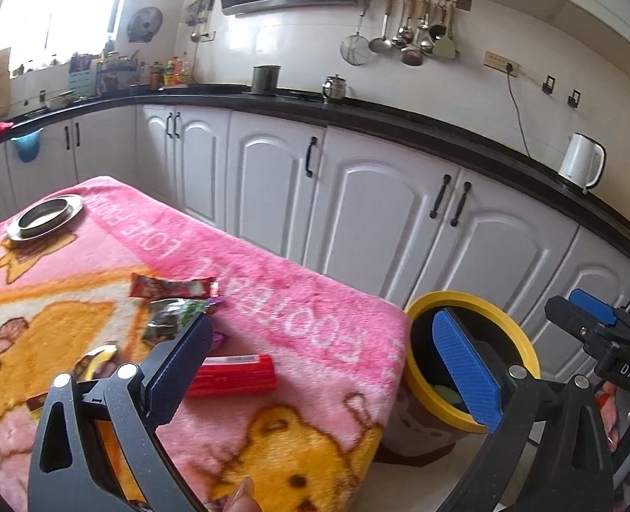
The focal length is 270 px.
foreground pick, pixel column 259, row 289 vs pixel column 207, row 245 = pixel column 259, row 289
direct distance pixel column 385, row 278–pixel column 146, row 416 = 836 mm
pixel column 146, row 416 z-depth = 55 mm
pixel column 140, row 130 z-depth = 1170 mm
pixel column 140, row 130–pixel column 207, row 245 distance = 1334 mm
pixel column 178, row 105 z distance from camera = 964 mm
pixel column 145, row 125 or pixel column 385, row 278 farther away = pixel column 145, row 125
